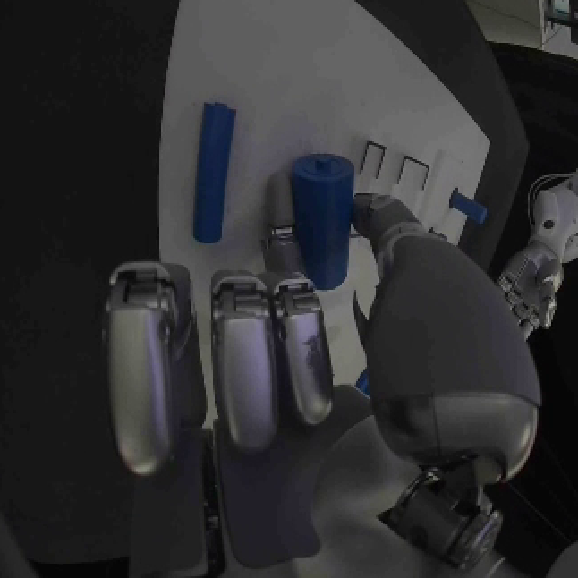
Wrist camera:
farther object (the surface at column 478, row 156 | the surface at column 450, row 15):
The surface at column 478, row 156
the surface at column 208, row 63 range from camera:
8.6 centimeters
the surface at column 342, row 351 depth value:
24.7 centimeters
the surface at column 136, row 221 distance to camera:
10.5 centimeters
